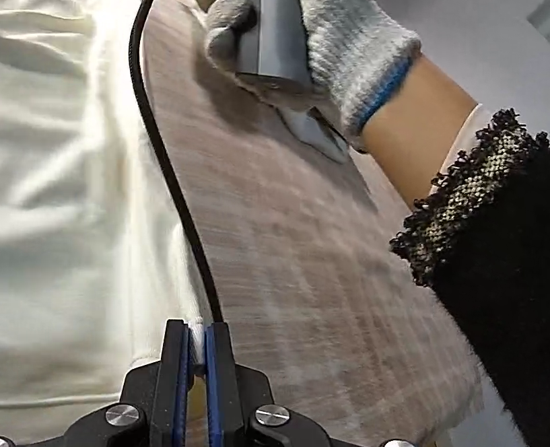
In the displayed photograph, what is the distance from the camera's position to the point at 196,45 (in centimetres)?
42.0

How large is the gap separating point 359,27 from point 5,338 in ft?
0.715

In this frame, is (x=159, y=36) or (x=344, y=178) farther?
(x=344, y=178)

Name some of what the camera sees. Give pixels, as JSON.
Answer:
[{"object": "black cable", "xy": [163, 155]}]

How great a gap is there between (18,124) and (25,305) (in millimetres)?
103

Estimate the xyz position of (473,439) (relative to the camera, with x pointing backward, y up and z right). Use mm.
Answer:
(-1049, -645, 650)

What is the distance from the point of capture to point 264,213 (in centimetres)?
31.4

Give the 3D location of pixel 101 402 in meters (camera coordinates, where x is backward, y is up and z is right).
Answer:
(-0.140, -0.071, -0.065)

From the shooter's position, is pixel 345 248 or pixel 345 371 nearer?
pixel 345 371

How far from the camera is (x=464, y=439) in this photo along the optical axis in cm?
106.4

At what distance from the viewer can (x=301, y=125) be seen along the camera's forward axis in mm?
463

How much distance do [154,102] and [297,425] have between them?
260mm

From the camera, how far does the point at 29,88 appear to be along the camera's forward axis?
0.199m

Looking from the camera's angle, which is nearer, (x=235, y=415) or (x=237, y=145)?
(x=235, y=415)

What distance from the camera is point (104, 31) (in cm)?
27.4

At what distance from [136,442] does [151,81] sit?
289 mm

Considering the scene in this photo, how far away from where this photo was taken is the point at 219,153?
12.37 inches

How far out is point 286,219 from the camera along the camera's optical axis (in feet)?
1.099
